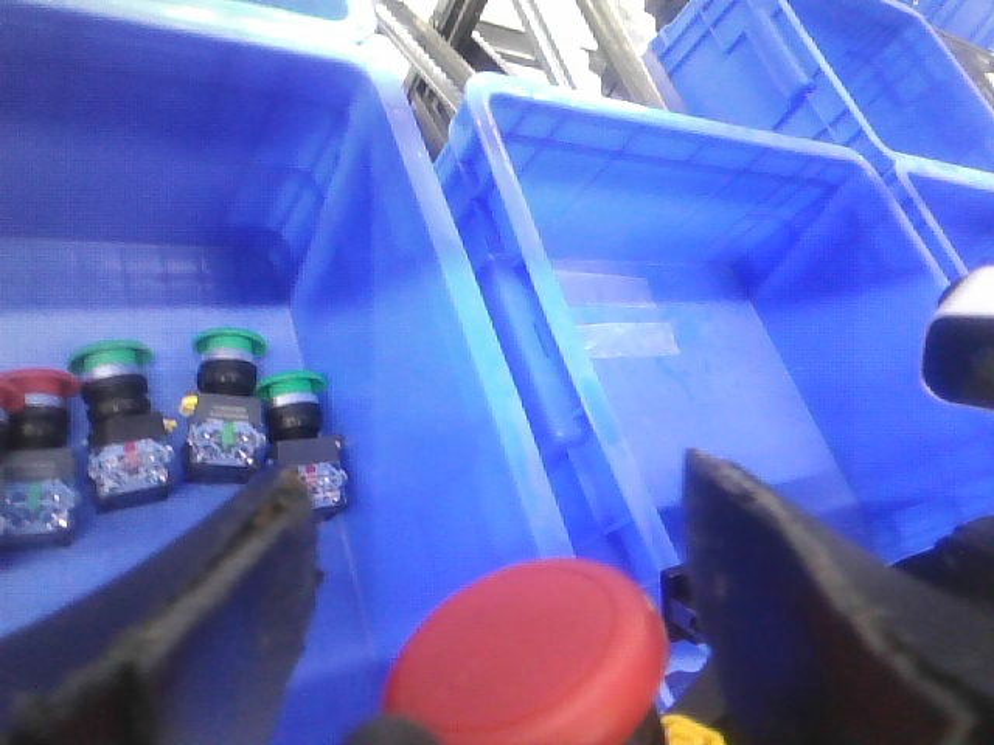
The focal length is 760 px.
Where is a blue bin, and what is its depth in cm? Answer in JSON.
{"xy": [205, 171], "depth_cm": 41.1}
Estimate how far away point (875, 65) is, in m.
1.028
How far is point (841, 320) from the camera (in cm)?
68.3
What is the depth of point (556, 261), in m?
0.627
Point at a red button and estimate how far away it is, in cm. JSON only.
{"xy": [547, 652], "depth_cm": 9.9}
